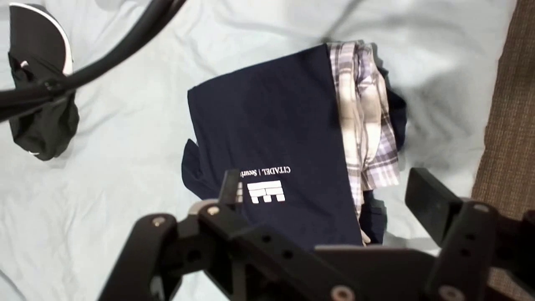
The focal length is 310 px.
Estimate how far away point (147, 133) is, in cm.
54.0
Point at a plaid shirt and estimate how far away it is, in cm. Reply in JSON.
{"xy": [370, 113], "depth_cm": 35.8}
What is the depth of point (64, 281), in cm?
69.0
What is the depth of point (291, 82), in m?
0.36
